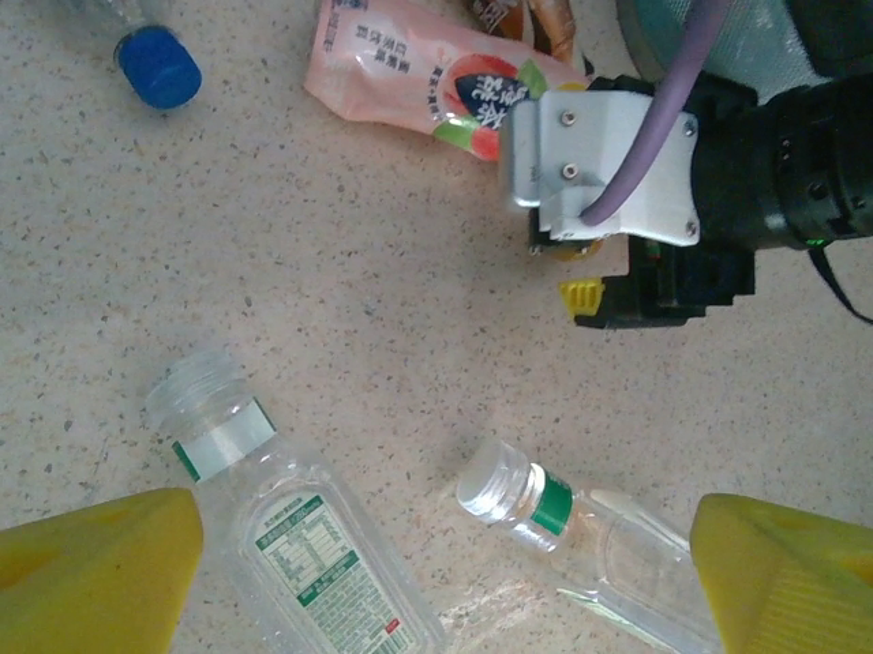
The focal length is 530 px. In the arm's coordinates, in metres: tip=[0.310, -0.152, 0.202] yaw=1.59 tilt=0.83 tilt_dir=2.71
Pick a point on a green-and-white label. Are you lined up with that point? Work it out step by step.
Green-and-white label: at (293, 532)
Spot straight below the gripper: (299, 488)
Error right in the picture ≈ -0.001 m
Error up in the picture ≈ -0.016 m
Picture right, in the arm's axes = (cos(yaw), sin(yaw)) = (cos(1.59), sin(1.59)) = (-0.019, 1.000)
Picture up, in the arm's axes = (-sin(yaw), cos(yaw)) = (-1.000, -0.019)
Move = error right * picture right + error up * picture up = -0.001 * (-0.019, 1.000) + (-0.016) * (-1.000, -0.019) = (0.016, -0.001) m
Target = tip + move = (0.310, -0.152) + (0.016, -0.001) = (0.326, -0.153) m
Length of the move = sqrt(0.016^2 + (-0.001)^2) = 0.016 m
Lined up (within 0.02 m)? 0.016 < 0.02, so yes
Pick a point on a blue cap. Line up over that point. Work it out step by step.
Blue cap: at (157, 68)
Spot straight below the gripper: (299, 488)
Error right in the picture ≈ -0.075 m
Error up in the picture ≈ 0.180 m
Picture right, in the arm's axes = (cos(yaw), sin(yaw)) = (cos(1.59), sin(1.59)) = (-0.019, 1.000)
Picture up, in the arm's axes = (-sin(yaw), cos(yaw)) = (-1.000, -0.019)
Move = error right * picture right + error up * picture up = -0.075 * (-0.019, 1.000) + 0.180 * (-1.000, -0.019) = (-0.179, -0.078) m
Target = tip + move = (0.310, -0.152) + (-0.179, -0.078) = (0.131, -0.230) m
Length of the move = sqrt((-0.179)^2 + (-0.078)^2) = 0.195 m
Already lined up (within 0.02 m)? 0.195 >= 0.02, so no
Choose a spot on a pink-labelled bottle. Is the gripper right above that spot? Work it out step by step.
Pink-labelled bottle: at (430, 75)
Spot straight below the gripper: (299, 488)
Error right in the picture ≈ 0.054 m
Error up in the picture ≈ 0.213 m
Picture right, in the arm's axes = (cos(yaw), sin(yaw)) = (cos(1.59), sin(1.59)) = (-0.019, 1.000)
Picture up, in the arm's axes = (-sin(yaw), cos(yaw)) = (-1.000, -0.019)
Move = error right * picture right + error up * picture up = 0.054 * (-0.019, 1.000) + 0.213 * (-1.000, -0.019) = (-0.214, 0.050) m
Target = tip + move = (0.310, -0.152) + (-0.214, 0.050) = (0.096, -0.102) m
Length of the move = sqrt((-0.214)^2 + 0.050^2) = 0.220 m
Lined up (within 0.02 m)? 0.220 >= 0.02, so no
